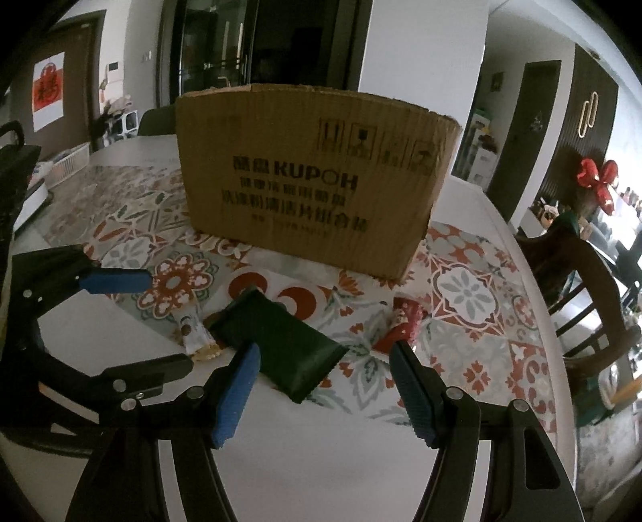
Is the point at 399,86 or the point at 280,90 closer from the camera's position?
the point at 280,90

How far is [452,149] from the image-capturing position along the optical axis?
0.13 meters

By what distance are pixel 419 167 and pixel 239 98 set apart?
0.14 metres

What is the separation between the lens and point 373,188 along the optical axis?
0.17 metres

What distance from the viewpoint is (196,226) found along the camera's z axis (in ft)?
0.80

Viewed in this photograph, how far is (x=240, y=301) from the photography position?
181mm

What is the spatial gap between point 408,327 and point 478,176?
3531mm

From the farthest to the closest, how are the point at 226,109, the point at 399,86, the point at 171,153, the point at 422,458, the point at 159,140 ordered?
1. the point at 399,86
2. the point at 159,140
3. the point at 171,153
4. the point at 226,109
5. the point at 422,458

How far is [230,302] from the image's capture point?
0.19m

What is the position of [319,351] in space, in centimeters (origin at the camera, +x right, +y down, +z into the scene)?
(-0.3, 4.9, 15.8)

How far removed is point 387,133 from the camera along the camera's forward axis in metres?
0.14

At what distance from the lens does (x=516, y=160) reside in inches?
78.91

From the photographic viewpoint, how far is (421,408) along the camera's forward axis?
0.243 feet

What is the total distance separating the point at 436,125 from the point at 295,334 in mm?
167

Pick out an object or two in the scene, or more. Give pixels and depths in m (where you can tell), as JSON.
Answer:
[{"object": "red packet", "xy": [401, 327], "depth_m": 0.168}, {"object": "white tray", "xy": [32, 193]}, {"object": "white gold-ended bar", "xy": [195, 331], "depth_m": 0.155}, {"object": "dark green packet", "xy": [281, 343], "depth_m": 0.159}]

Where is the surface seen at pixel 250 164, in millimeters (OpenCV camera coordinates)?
(-59, -89, 177)

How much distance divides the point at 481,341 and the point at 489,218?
304 mm

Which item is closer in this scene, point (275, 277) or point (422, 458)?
point (422, 458)
